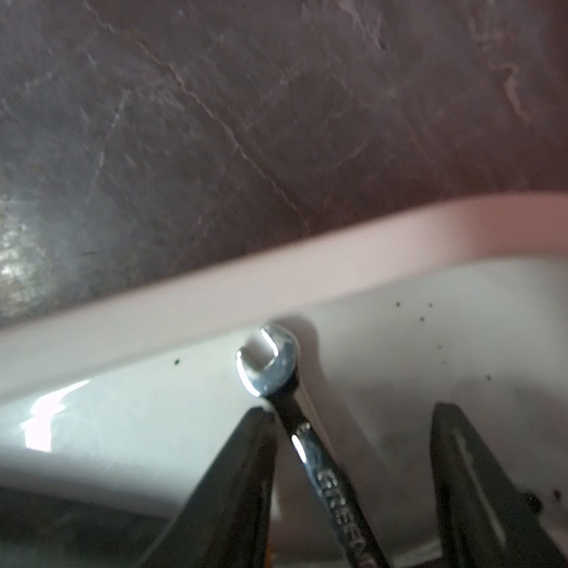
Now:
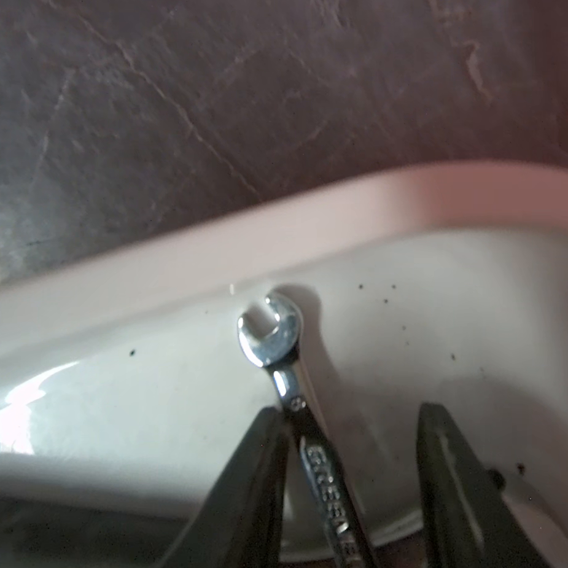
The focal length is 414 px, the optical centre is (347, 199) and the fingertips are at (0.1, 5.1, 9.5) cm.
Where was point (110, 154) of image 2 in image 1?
[160, 170]
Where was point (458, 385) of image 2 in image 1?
[492, 406]
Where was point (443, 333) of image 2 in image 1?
[479, 352]
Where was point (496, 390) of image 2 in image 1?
[530, 411]
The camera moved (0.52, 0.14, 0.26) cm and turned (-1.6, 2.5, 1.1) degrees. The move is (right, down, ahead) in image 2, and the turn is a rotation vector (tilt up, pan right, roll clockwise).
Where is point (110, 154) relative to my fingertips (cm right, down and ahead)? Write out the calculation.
Match in image 1: (160, 170)
Lens distortion: small
Corrected for the turn = (160, 170) rotated by (1.6, -2.5, -1.1) degrees = (137, 161)
Disparity in x = 137 - 110 = 27 px
Pixels from centre = 137 - 347 = -210 px
Depth = (focal length × move right - pixels from centre × move ahead) / disparity = (414 × 0.52 - (-210) × 0.26) / 27 = (215.28 - (-54.6)) / 27 = 269.88 / 27 = 10.0 cm
Right of the camera = (x - centre x) × depth / focal length = (110 - 347) × 10.0 / 414 = -5.7 cm
Down from the camera = (y - centre y) × depth / focal length = (154 - 199) × 10.0 / 414 = -1.1 cm
Offset = (right, down, depth) - fingertips = (-5.7, -1.1, 10.0) - (0.1, 5.1, 9.5) = (-5.8, -6.2, 0.5) cm
Would closing now pinch that exact spot? no
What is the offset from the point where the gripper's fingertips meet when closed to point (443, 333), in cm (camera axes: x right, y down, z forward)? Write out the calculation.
Match in image 1: (479, 352)
Lens distortion: small
Corrected for the turn = (479, 352) rotated by (1.6, -2.5, -1.1) degrees = (461, 335)
Disparity in x = 461 - 443 = 18 px
Pixels from centre = 461 - 347 = 114 px
Depth = (focal length × move right - pixels from centre × move ahead) / disparity = (414 × 0.52 - 114 × 0.26) / 18 = (215.28 - 29.64) / 18 = 185.64 / 18 = 10.3 cm
Right of the camera ≈ 2.4 cm
Down from the camera ≈ 3.1 cm
Offset = (right, down, depth) - fingertips = (2.4, 3.1, 10.3) - (0.1, 5.1, 9.5) = (2.3, -2.0, 0.8) cm
Would closing now pinch that exact spot? no
